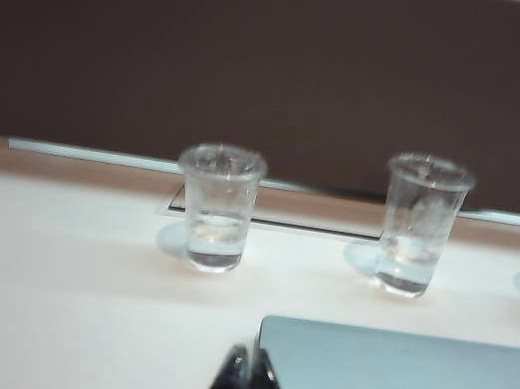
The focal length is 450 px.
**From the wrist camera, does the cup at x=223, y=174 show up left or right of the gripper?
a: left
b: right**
a: left

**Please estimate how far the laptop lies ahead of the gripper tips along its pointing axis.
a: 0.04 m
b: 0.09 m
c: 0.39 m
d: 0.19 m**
d: 0.19 m

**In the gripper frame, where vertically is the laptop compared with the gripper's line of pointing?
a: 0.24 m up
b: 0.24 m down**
b: 0.24 m down

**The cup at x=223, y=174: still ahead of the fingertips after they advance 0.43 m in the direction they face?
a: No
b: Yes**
a: No

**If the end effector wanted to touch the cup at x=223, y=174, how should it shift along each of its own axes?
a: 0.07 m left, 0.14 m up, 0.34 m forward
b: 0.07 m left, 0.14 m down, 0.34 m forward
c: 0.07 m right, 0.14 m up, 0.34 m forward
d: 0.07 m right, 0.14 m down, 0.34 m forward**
b: 0.07 m left, 0.14 m down, 0.34 m forward

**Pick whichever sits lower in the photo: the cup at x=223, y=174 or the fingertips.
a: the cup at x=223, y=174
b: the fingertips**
b: the fingertips

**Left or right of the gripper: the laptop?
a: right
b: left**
a: right

